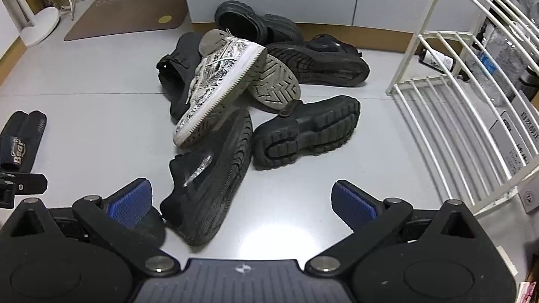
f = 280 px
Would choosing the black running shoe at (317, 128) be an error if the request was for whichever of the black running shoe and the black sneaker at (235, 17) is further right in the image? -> No
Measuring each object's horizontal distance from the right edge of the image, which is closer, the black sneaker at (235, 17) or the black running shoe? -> The black running shoe
